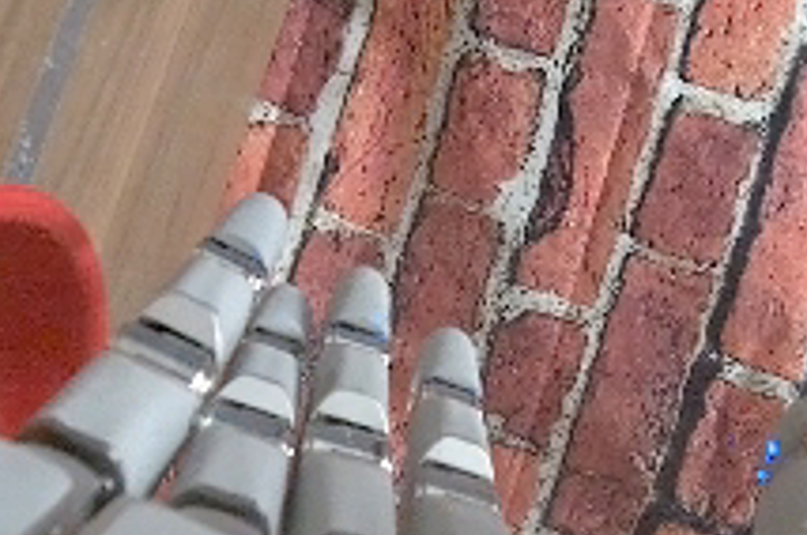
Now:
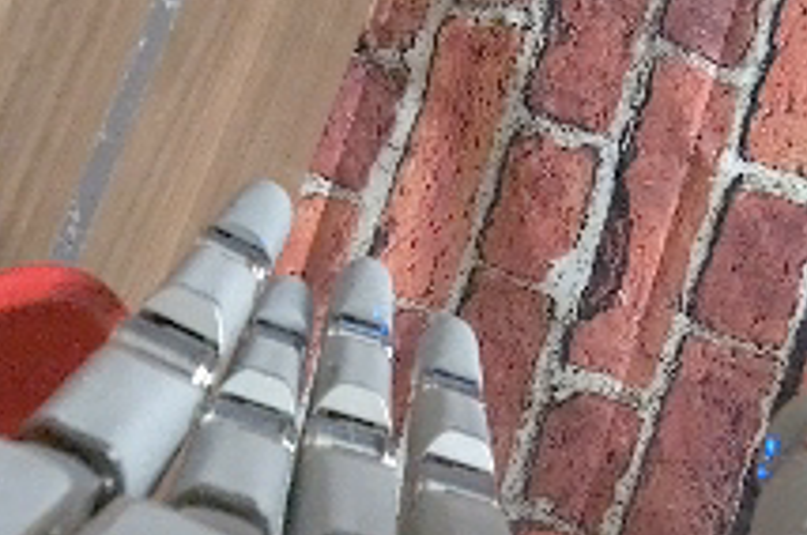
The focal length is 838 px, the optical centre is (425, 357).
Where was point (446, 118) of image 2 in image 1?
[393, 43]
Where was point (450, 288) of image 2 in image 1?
[401, 212]
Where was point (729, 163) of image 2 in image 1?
[670, 85]
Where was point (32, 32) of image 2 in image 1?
out of view
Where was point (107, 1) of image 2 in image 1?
out of view
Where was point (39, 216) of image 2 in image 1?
out of view
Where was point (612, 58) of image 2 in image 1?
out of view
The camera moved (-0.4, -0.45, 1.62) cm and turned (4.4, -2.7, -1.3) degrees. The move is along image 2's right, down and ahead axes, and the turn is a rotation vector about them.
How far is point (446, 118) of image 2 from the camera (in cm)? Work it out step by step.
Same point in image 1: (393, 43)
Lens distortion: small, but non-square pixels can throw off triangulation
Depth ≈ 54.9 cm
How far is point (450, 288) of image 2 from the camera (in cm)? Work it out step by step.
Same point in image 1: (401, 212)
Lens distortion: small, but non-square pixels can throw off triangulation
Depth ≈ 54.8 cm
